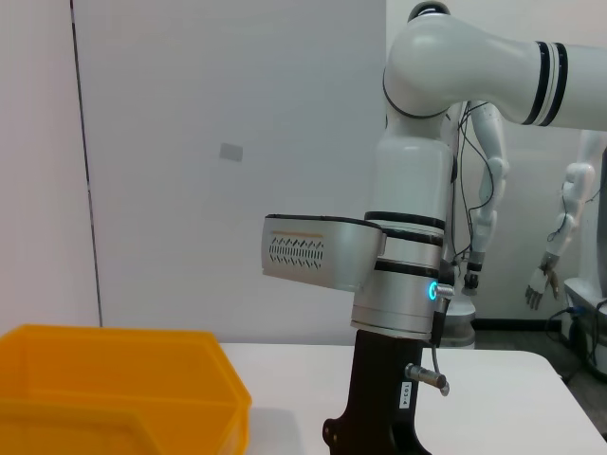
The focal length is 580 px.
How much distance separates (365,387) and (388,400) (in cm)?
1.9

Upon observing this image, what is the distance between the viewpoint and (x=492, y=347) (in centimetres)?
268.0

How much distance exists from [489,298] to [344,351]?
222.2 cm

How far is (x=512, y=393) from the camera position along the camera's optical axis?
63.2 centimetres

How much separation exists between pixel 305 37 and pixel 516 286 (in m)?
2.335

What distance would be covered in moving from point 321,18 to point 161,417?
49.9cm

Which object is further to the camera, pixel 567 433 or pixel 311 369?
pixel 311 369

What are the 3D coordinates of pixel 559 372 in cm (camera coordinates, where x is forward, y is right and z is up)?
(242.0, 108.7, -59.1)

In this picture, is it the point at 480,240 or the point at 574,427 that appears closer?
the point at 574,427

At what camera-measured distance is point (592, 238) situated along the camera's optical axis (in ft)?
8.443

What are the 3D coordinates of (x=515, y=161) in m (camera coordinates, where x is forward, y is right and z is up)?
(2.639, 0.991, 0.310)

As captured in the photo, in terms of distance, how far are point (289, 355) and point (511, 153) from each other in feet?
7.178

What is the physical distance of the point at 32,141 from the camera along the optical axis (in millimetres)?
670

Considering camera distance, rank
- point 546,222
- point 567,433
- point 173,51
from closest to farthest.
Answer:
1. point 567,433
2. point 173,51
3. point 546,222

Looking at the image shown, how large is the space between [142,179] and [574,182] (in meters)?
1.965

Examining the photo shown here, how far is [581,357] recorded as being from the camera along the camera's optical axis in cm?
251.0

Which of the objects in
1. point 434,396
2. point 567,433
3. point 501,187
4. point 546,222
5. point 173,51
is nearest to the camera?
point 567,433

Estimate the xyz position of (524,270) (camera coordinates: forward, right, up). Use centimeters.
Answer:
(273.8, 107.2, -19.2)

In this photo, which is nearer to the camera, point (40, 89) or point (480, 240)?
point (40, 89)

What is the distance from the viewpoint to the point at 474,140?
2394 mm

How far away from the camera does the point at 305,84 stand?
737 millimetres

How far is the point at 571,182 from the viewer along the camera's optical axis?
7.481ft

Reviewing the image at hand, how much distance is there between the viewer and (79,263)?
0.770m
